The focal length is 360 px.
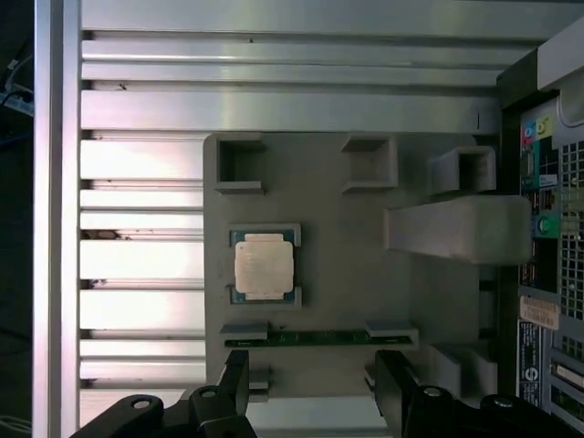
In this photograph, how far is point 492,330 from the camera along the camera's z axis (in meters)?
0.290

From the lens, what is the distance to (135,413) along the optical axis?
0.317 feet

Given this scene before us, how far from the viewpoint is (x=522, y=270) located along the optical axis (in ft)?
0.893

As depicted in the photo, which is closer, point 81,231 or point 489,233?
point 489,233

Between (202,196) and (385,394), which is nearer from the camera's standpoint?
(385,394)

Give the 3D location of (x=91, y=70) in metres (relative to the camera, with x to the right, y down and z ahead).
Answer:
(-0.159, -0.123, 0.285)

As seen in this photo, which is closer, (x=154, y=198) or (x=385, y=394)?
(x=385, y=394)

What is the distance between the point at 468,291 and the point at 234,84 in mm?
249

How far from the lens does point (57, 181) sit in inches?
11.21

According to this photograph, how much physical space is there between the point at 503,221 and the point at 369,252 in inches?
5.59

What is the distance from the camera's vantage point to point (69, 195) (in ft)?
0.932

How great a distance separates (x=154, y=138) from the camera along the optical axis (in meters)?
0.288

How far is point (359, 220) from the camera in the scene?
28.3cm

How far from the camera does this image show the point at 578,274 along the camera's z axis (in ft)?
0.728

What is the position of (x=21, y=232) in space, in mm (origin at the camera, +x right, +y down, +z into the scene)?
(-805, 24, 1069)

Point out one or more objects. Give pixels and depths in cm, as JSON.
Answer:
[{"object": "cpu", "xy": [265, 266], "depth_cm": 26.7}, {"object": "thin green module", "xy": [319, 338], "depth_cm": 27.1}, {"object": "fixture plate", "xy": [338, 220], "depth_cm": 28.2}]

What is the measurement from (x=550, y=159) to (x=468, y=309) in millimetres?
125

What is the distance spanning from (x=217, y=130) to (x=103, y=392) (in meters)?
0.229
